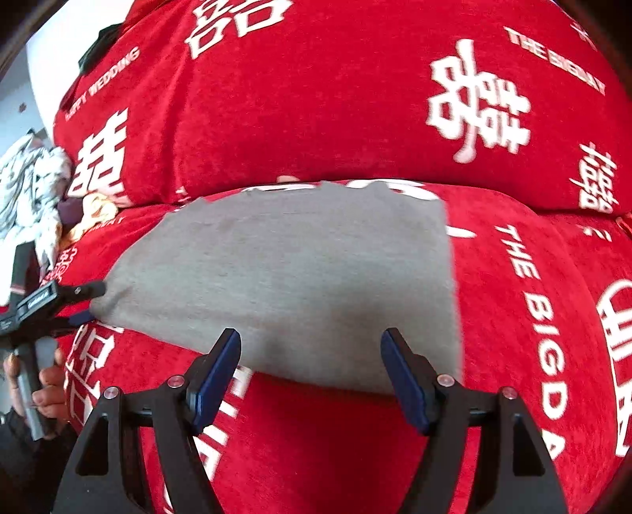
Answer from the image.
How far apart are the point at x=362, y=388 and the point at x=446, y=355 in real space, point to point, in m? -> 0.063 meters
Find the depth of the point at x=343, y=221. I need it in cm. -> 26.8 centimeters
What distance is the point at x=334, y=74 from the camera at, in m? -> 0.271 meters
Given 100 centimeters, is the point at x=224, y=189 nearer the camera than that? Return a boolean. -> true
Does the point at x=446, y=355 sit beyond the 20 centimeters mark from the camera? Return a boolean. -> false
